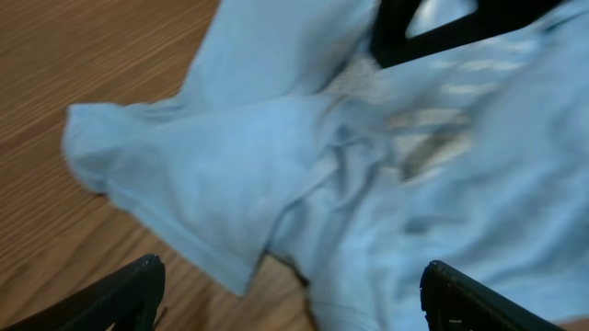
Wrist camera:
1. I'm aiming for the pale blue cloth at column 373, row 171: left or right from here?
right
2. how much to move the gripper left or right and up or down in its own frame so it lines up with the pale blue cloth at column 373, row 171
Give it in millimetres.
54 millimetres to the right; 22 millimetres down
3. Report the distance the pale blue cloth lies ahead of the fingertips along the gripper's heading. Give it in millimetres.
114 millimetres
